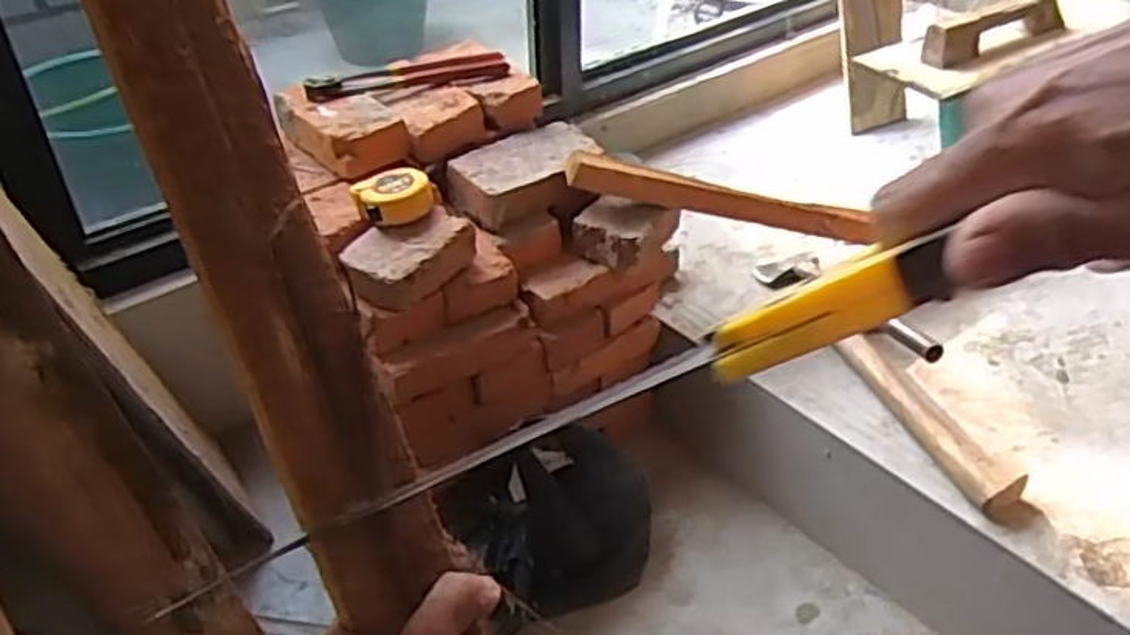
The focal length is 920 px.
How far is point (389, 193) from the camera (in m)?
0.860
